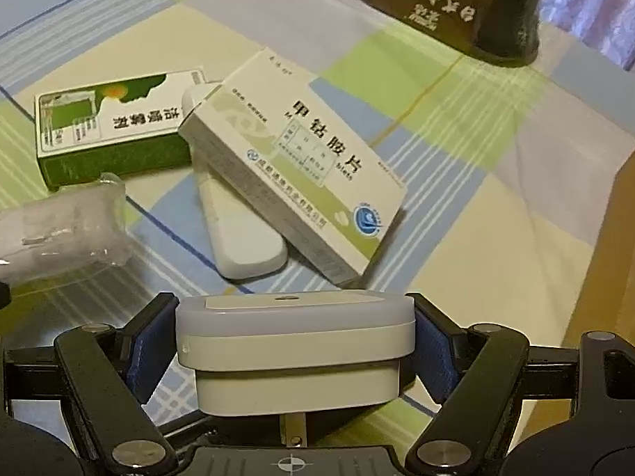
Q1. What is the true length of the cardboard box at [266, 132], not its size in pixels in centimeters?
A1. 11.8 centimetres

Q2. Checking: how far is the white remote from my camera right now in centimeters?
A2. 26.6 centimetres

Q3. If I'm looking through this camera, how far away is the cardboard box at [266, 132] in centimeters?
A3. 26.3 centimetres

